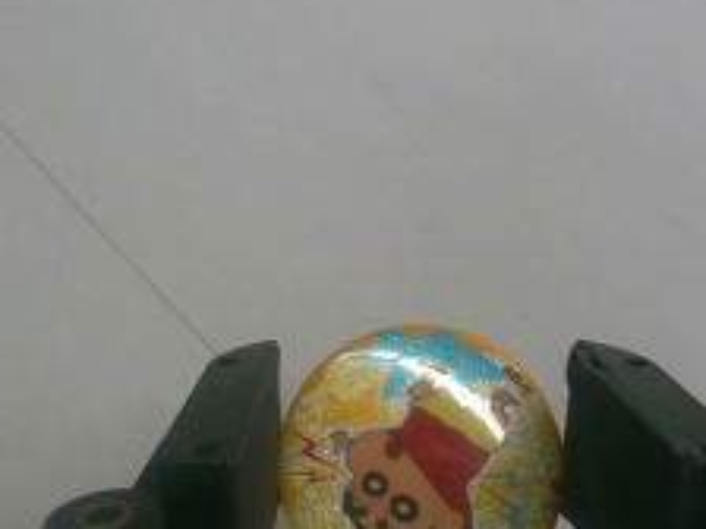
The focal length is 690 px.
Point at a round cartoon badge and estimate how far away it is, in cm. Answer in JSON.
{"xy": [417, 432], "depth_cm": 8.4}
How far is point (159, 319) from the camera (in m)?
0.167
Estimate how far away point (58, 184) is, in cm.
18.3
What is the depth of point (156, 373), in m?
0.161
